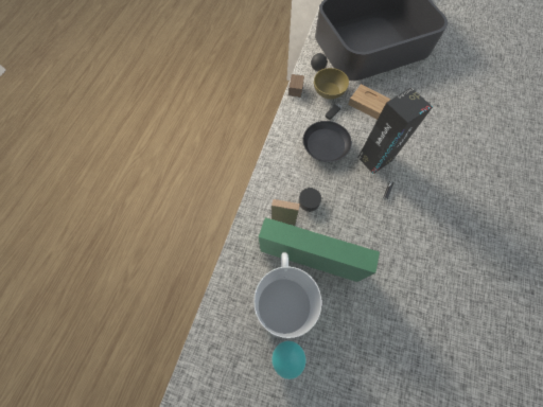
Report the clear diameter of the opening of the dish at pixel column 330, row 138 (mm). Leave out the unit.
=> 108
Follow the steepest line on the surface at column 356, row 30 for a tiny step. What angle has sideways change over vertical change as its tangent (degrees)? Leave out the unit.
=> 90
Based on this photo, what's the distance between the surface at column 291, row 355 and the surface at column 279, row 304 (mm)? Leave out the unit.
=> 96
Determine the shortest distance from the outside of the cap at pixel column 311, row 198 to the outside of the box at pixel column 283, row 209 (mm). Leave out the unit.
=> 27
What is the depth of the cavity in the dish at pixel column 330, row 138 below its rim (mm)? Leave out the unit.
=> 15
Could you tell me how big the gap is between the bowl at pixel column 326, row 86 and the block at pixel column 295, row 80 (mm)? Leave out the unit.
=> 24
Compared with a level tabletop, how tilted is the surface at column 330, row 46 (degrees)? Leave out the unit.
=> 90
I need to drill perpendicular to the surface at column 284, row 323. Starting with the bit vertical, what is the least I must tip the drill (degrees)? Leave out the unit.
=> 0
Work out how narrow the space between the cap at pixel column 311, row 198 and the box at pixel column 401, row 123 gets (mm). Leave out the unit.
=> 134
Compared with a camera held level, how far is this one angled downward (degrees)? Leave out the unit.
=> 68
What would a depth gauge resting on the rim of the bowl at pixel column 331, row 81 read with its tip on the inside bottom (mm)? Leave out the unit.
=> 30
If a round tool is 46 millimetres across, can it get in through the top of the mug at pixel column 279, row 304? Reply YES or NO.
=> YES
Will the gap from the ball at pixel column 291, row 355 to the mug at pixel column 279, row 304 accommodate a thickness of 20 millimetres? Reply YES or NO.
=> NO
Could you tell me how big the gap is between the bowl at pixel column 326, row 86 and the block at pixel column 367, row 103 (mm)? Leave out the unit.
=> 19
